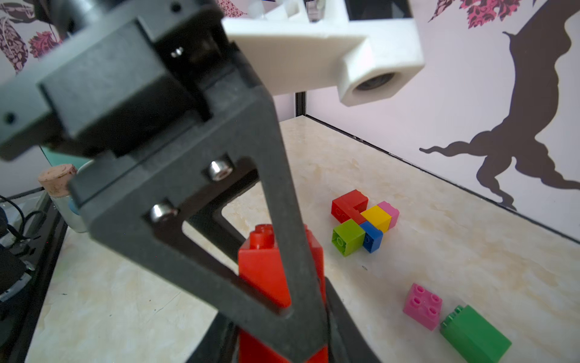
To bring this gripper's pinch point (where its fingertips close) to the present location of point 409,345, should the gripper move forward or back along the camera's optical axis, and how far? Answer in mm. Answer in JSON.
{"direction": "forward", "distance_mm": 133}

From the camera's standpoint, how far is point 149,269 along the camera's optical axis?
6.1cm

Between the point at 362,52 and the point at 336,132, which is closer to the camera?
the point at 362,52

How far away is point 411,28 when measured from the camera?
3.38 inches

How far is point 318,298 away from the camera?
0.223ft

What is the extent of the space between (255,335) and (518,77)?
535 mm

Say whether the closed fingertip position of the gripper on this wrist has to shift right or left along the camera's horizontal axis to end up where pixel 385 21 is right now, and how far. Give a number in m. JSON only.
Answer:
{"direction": "right", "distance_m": 0.042}

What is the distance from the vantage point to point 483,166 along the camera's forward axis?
1.357 feet

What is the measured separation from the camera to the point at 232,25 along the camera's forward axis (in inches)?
2.49

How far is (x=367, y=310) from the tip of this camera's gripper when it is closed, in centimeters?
22.4

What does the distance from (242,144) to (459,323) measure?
0.975 ft

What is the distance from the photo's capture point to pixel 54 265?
340mm

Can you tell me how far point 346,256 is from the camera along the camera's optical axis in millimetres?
318

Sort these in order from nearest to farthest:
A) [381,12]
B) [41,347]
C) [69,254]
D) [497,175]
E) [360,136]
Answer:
[381,12] → [41,347] → [69,254] → [497,175] → [360,136]

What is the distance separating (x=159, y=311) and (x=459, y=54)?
2.150ft

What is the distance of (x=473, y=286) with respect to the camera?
27.3 cm

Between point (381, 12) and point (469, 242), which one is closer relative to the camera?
point (381, 12)

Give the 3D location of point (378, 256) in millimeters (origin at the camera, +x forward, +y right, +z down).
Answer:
(314, 148, 118)

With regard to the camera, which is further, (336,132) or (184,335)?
(336,132)

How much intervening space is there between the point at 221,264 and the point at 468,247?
15.88 inches

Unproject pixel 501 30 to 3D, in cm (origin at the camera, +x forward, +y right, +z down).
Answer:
(34.4, 37.2, -22.7)

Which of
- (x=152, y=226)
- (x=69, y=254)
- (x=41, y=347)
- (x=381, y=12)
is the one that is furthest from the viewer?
(x=69, y=254)

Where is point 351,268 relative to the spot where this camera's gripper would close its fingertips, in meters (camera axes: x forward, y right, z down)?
(0.207, 0.101, 0.079)

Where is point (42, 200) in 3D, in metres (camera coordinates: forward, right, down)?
(0.435, -0.515, 0.052)

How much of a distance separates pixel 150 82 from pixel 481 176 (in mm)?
579

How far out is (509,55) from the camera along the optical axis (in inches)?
13.59

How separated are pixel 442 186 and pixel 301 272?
0.493 meters
